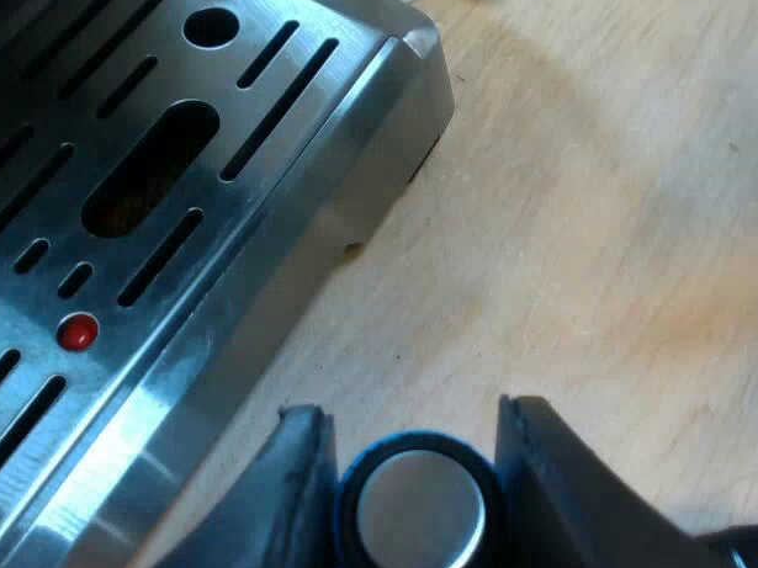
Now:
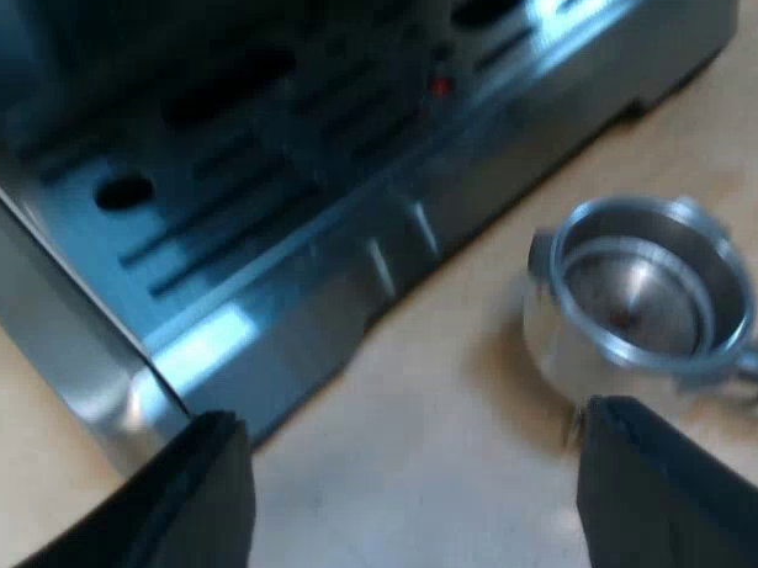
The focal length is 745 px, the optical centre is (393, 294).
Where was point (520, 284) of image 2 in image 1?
hidden
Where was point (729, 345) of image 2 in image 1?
out of view
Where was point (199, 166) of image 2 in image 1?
out of view
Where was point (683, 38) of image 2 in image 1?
[389, 152]
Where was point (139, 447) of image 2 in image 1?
out of view
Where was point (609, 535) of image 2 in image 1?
on the gripper
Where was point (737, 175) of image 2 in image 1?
[480, 290]
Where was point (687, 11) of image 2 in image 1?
[385, 127]
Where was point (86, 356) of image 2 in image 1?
out of view
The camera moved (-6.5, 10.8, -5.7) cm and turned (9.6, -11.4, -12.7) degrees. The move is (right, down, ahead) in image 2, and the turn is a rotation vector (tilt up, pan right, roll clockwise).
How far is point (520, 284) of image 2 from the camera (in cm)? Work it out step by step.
Same point in image 1: hidden, so can't triangulate
Estimated depth ≈ 29.1 cm
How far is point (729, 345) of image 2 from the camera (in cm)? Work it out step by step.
Same point in image 1: out of view, so can't triangulate
Estimated depth ≈ 20.0 cm
